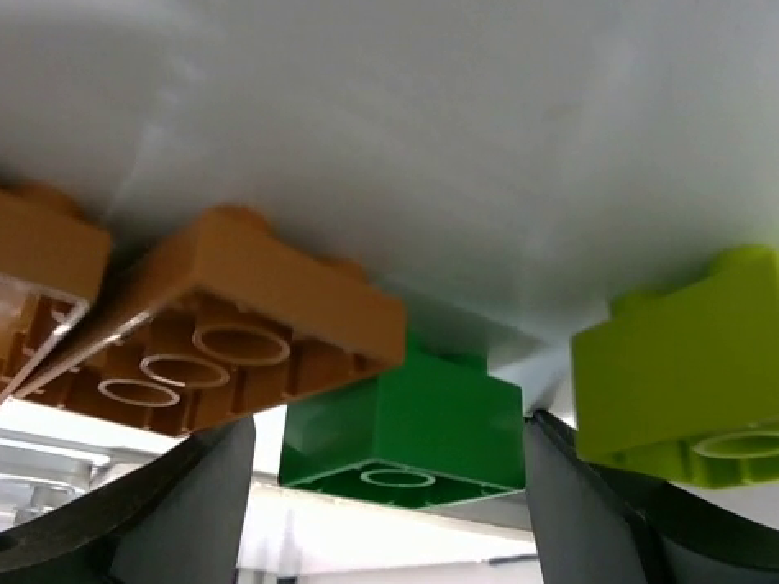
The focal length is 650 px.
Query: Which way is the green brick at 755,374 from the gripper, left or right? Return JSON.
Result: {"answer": "right"}
